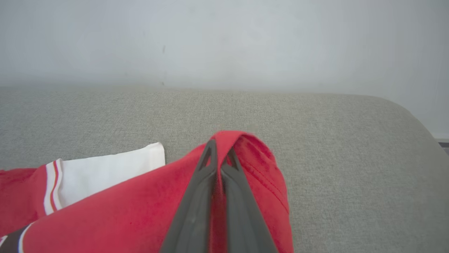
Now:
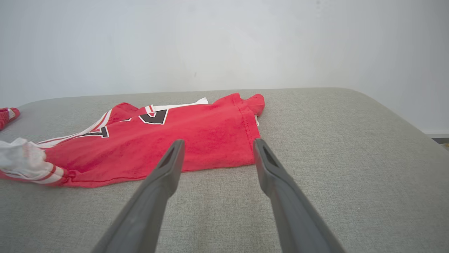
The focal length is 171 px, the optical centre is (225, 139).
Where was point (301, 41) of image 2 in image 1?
[336, 9]
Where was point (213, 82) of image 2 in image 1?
[192, 66]
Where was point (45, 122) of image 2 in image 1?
out of view
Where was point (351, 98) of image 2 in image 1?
[403, 139]
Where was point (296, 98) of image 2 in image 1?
[319, 138]
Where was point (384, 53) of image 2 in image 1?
out of view
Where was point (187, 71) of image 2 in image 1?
[150, 48]
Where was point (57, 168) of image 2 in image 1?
out of view
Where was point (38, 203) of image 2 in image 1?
out of view
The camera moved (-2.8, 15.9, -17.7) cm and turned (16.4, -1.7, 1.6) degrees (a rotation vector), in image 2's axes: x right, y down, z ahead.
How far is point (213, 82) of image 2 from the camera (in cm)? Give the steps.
Match in image 1: (192, 66)
Lens distortion: small
With the camera's turn undone = (192, 66) rotated by (-16.4, 1.7, -1.6) degrees = (198, 120)
Shift in y = 120 - 82 = 38 px
Pixels from centre = 120 - 139 = -19 px
Depth = (focal length * move down - pixels from centre * move ahead) / shift = (171 * 15.9 - (-19) * (-17.7)) / 38 = (2718.9 - 336.3) / 38 = 2382.6 / 38 = 62.7 cm
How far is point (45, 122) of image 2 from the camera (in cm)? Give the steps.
Match in image 1: out of view, so can't triangulate
Depth by eye: about 35.9 cm
